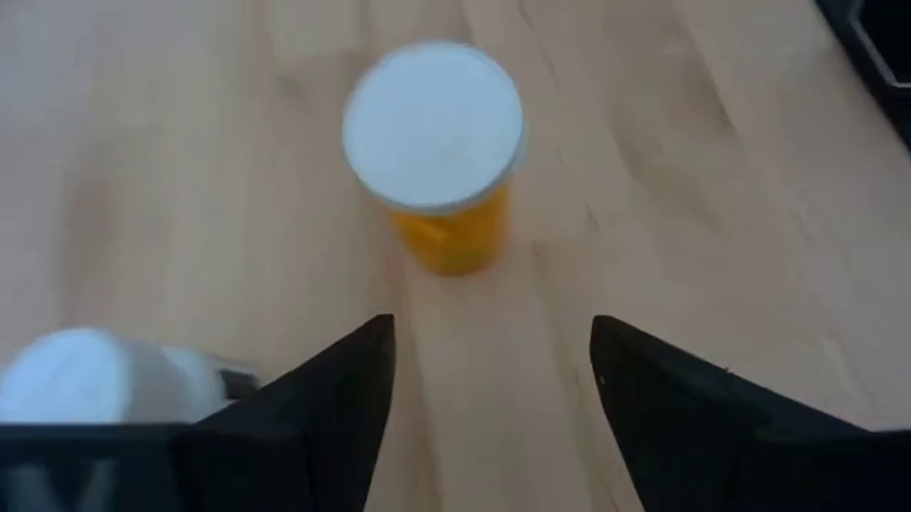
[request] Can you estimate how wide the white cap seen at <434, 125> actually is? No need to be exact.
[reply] 45 millimeters
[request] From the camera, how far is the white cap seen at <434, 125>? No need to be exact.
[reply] 113 millimeters
